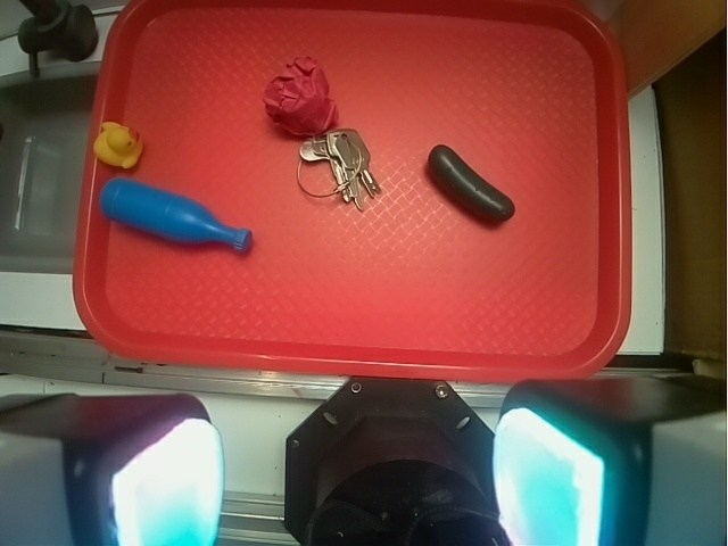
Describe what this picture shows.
A red tray holds a small yellow rubber duck, a blue toy bottle, a crumpled red ball, a set of keys and a dark pickle-shaped object, with a gripper at the bottom edge.
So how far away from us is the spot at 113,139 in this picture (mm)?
247
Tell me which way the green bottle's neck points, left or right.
The bottle is actually blue, and its neck points to the right.
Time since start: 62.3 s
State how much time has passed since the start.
62.3 seconds
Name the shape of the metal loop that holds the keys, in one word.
Round
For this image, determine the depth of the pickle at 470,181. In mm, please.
254
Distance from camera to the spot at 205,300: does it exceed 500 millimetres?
Nope
